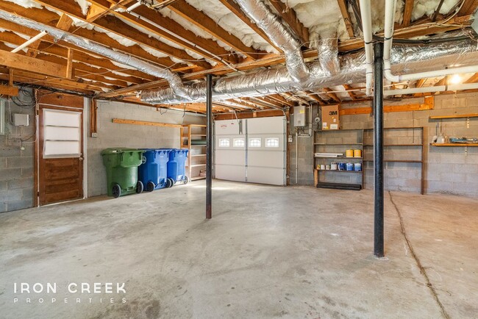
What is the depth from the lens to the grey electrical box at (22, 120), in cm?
420.5
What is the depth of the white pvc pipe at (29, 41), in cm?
257.8
